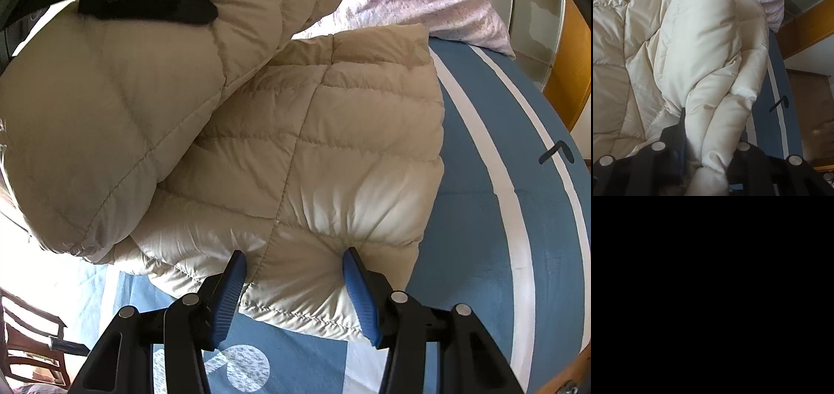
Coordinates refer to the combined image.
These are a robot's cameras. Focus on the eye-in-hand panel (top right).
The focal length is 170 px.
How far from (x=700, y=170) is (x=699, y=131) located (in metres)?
0.020

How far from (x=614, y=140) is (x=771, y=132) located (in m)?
0.346

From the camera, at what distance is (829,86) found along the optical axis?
3.547m

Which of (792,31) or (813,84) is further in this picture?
(813,84)

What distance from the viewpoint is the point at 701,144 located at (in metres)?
0.085

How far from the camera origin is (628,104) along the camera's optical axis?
157mm

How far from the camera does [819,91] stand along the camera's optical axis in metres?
3.003

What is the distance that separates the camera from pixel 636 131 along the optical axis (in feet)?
0.517

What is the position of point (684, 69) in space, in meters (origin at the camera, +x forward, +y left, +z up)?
(0.103, 0.018, 0.017)

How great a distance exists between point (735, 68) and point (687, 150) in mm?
54

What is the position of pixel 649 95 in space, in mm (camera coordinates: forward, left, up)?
(166, 64, 2)

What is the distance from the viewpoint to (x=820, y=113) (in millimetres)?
2862

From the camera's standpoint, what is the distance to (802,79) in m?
2.604

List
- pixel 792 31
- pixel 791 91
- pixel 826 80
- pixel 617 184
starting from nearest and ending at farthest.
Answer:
pixel 617 184 → pixel 791 91 → pixel 792 31 → pixel 826 80

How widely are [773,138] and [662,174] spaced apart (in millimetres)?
370

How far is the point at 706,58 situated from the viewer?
0.321 ft

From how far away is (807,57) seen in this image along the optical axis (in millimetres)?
1730

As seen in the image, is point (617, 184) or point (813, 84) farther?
point (813, 84)

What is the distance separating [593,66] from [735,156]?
15.6cm

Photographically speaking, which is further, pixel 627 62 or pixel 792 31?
pixel 792 31

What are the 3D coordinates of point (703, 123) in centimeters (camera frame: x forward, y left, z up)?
(8.9, 0.5, -1.3)

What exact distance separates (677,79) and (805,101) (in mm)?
2828

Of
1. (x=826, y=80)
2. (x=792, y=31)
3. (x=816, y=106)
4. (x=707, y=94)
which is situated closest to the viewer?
(x=707, y=94)
